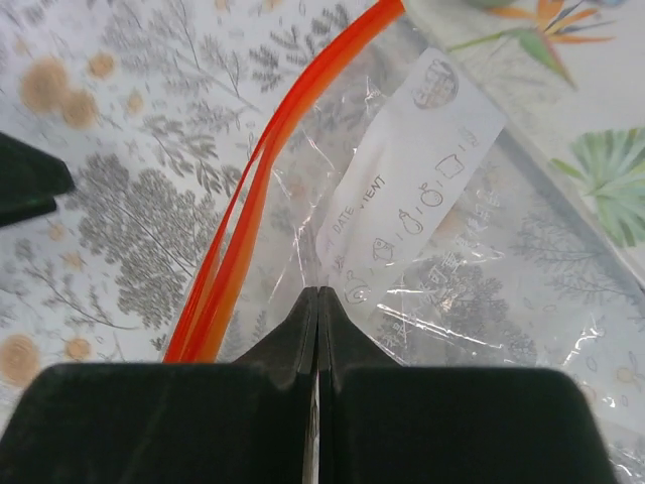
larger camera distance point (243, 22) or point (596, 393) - point (243, 22)
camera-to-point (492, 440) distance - 0.03 m
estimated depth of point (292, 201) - 0.27 m
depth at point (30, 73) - 0.32 m
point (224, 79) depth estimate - 0.29 m
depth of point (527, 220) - 0.24 m
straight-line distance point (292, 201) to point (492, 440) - 0.25 m
